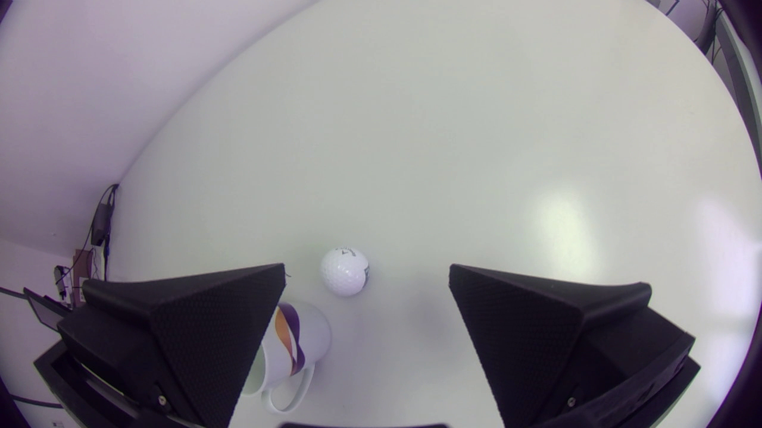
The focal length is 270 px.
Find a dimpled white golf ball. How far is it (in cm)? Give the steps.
Location: (344, 272)
Endpoints: (319, 271), (368, 271)
Apparent size = 368 - 319 = 49 px
True size ~ 4.1 cm
Distance from the camera = focal length * true size / apparent size = 270 * 4.1 / 49 = 22.6 cm
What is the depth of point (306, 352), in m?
0.199
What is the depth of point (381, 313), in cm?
22.9
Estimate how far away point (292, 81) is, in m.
0.354
